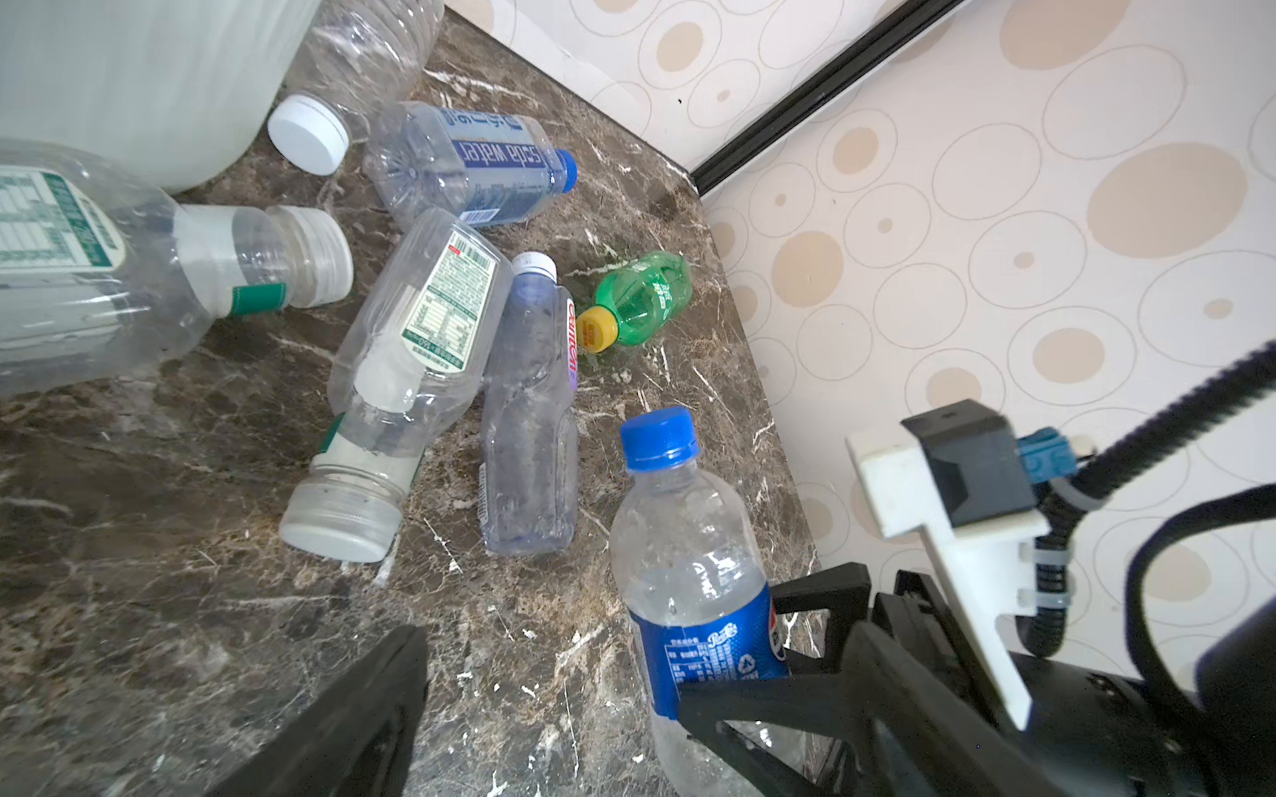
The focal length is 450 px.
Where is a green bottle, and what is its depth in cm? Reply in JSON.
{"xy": [644, 291], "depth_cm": 36.9}
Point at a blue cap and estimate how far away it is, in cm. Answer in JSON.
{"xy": [658, 436], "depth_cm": 16.7}
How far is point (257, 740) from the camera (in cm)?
16.5
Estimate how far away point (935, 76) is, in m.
0.562
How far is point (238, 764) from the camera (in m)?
0.160
